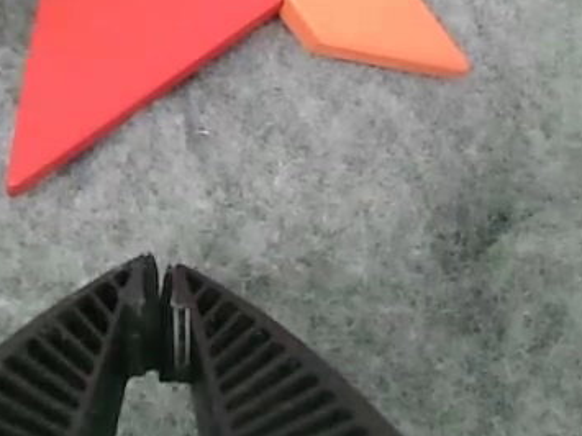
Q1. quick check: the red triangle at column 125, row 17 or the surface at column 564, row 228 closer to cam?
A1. The red triangle at column 125, row 17

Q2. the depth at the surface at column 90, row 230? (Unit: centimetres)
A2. 14.5 centimetres

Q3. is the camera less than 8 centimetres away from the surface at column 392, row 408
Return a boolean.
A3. False

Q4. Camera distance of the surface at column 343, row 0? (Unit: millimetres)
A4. 156 millimetres

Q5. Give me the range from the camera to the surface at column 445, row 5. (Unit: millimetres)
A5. 171 millimetres

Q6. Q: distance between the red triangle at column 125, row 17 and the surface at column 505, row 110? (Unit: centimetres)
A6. 8.7 centimetres

